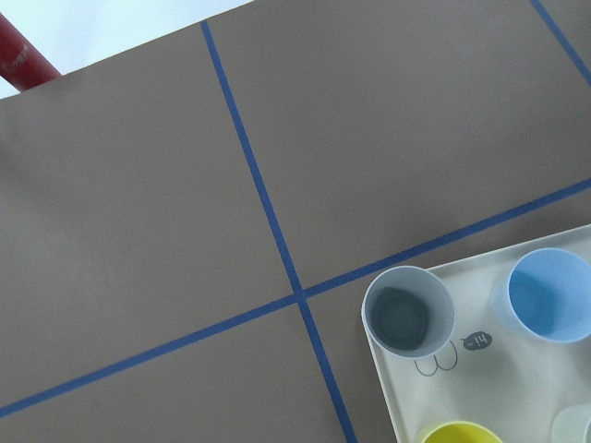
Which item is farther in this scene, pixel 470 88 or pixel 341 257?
pixel 470 88

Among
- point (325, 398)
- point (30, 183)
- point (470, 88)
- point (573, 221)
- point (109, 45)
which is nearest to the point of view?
point (325, 398)

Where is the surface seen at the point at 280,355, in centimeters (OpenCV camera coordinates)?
(-1.7, 14.0, 45.7)

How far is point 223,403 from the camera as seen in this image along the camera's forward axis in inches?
17.70

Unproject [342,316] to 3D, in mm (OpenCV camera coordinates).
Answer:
(50, 99, 462)

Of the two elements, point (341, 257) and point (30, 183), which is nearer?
point (341, 257)

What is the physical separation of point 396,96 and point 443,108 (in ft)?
0.199

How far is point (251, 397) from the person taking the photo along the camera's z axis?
44.7cm

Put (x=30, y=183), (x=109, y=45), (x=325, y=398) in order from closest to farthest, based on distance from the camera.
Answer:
(x=325, y=398), (x=30, y=183), (x=109, y=45)

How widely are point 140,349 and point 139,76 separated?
15.00 inches

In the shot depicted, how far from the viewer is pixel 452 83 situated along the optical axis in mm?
546

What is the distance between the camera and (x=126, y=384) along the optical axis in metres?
0.472

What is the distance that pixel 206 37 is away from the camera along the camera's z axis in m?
0.619

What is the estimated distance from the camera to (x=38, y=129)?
24.14 inches

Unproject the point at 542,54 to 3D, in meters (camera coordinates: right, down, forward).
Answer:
(0.312, -0.215, 0.542)

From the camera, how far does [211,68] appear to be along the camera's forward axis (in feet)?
1.977

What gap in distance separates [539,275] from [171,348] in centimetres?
38.7

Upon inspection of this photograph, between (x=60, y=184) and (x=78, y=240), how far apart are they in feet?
0.303

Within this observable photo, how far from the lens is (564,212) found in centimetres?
46.8

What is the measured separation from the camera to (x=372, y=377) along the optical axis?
0.435m

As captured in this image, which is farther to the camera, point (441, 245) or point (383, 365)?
point (441, 245)

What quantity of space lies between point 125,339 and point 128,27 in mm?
612

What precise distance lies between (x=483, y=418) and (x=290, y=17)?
0.558m
